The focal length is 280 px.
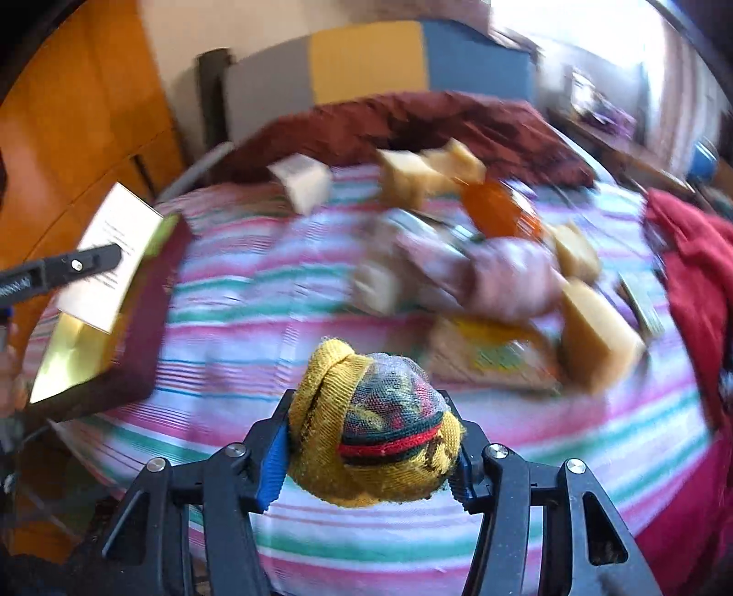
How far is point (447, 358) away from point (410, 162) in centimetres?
22.9

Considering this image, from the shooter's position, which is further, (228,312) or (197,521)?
(228,312)

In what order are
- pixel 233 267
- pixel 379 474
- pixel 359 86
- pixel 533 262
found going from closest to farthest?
1. pixel 379 474
2. pixel 533 262
3. pixel 233 267
4. pixel 359 86

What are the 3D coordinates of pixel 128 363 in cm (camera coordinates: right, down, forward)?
(-19.8, 3.5, 17.0)

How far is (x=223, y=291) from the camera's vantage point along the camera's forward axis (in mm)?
268

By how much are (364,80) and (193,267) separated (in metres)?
0.83

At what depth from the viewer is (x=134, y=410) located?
0.19 m

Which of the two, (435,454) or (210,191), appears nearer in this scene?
(435,454)

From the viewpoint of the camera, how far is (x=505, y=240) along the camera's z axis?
0.549ft

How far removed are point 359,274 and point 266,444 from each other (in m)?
0.14

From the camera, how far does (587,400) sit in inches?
6.03

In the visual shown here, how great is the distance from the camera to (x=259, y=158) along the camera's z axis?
1.229ft

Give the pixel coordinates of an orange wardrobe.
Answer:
(77, 114)

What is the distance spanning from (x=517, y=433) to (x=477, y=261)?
114 millimetres

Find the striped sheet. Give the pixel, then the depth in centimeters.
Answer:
[257, 293], 25.6 centimeters

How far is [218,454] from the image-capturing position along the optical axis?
7.0cm

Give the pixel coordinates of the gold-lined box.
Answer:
(77, 353)

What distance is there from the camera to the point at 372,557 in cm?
11.8

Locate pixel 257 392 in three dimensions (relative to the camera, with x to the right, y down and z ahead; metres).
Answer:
(-0.078, 0.051, 0.190)

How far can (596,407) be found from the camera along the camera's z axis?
14.8 centimetres
